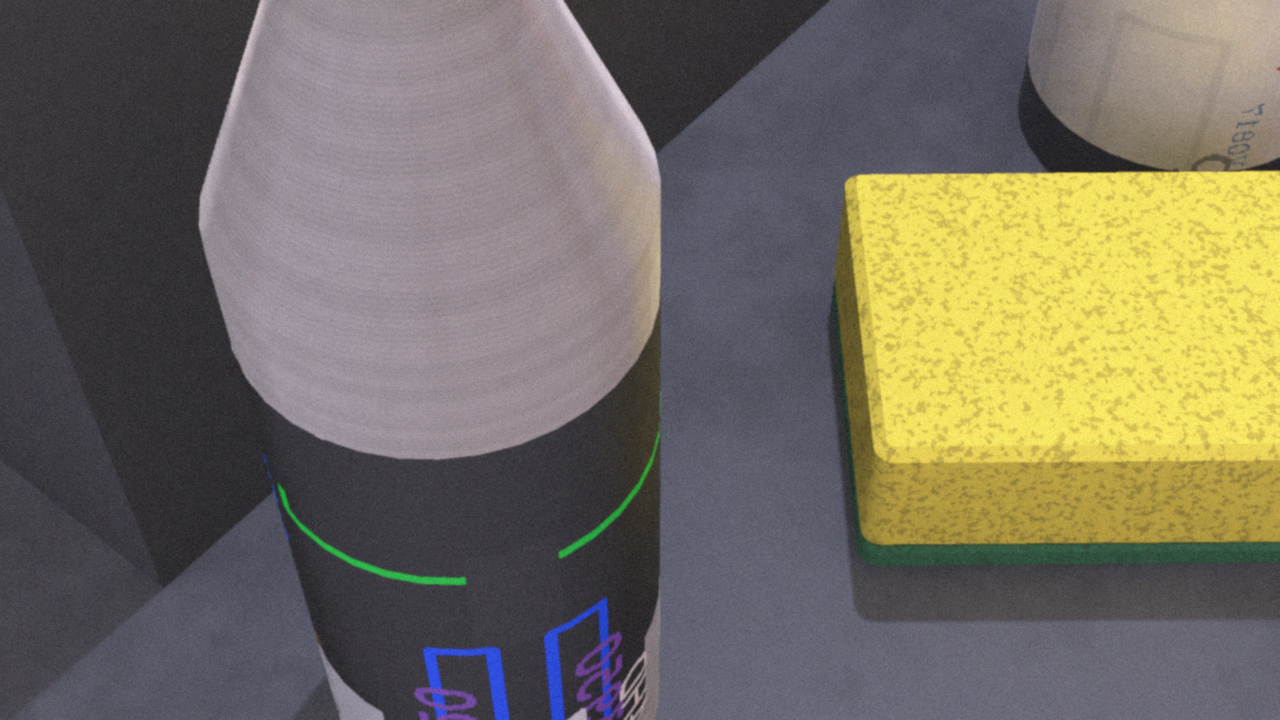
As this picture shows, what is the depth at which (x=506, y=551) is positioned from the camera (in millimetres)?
226

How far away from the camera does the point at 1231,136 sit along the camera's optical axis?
0.359 m

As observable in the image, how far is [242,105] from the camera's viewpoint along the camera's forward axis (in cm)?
19.3

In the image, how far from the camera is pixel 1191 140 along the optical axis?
1.182 feet

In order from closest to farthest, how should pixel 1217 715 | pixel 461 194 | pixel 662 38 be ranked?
pixel 461 194, pixel 1217 715, pixel 662 38

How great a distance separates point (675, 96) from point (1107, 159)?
3.71 inches

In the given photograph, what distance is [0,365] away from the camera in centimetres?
29.8

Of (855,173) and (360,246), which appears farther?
(855,173)

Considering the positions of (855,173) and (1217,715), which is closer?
(1217,715)

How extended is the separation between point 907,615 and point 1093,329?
0.061 meters

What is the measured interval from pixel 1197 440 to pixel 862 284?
6.5cm

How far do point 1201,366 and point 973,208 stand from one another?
0.053 metres

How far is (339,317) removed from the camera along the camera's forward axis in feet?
0.634

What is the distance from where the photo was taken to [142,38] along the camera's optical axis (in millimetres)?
249

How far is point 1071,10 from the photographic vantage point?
359mm

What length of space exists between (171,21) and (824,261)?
0.535 ft

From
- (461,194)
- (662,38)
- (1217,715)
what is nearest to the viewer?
(461,194)

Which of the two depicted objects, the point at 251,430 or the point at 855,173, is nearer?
the point at 251,430

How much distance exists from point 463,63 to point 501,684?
0.105 m

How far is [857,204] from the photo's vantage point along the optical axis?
1.096 ft

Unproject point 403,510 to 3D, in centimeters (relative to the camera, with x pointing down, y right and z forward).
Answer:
(1.9, -2.9, 21.7)

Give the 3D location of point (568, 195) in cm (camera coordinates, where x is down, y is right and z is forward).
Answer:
(-1.8, -0.8, 19.4)

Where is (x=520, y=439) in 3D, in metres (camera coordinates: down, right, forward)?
(0.010, -0.014, 0.209)
